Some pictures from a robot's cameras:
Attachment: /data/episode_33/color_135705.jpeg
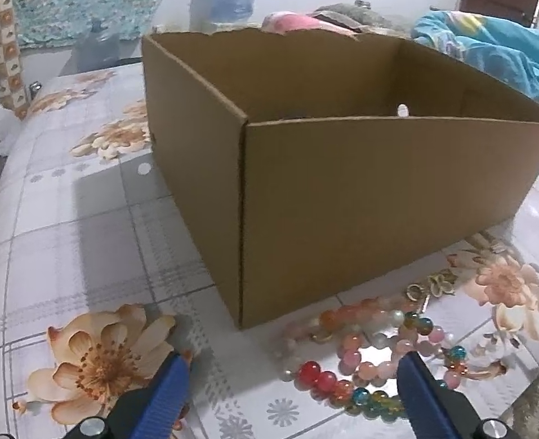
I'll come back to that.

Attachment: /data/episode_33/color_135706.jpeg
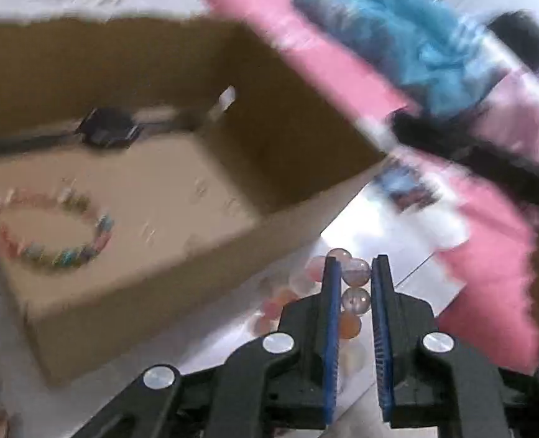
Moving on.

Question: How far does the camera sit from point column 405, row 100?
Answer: 70.7cm

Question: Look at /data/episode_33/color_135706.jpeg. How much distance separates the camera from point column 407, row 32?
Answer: 69.7cm

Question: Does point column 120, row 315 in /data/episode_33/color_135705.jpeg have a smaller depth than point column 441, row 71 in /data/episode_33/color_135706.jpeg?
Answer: yes

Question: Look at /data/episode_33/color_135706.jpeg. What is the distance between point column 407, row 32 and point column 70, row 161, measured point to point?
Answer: 69.9cm

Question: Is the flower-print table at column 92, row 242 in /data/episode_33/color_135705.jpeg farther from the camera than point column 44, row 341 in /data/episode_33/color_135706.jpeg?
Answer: yes

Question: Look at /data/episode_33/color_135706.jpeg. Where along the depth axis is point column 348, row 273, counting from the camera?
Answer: 12.6cm

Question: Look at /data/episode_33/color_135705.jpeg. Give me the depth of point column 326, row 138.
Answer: 12.0cm

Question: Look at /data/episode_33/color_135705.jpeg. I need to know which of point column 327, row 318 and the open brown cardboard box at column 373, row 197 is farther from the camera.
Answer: point column 327, row 318

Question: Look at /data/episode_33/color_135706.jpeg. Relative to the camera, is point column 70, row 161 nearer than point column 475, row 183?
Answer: yes

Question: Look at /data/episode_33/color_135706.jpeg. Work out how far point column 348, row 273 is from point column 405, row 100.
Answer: 68.1cm

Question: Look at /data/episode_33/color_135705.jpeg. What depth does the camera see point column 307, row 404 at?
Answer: 14.9cm

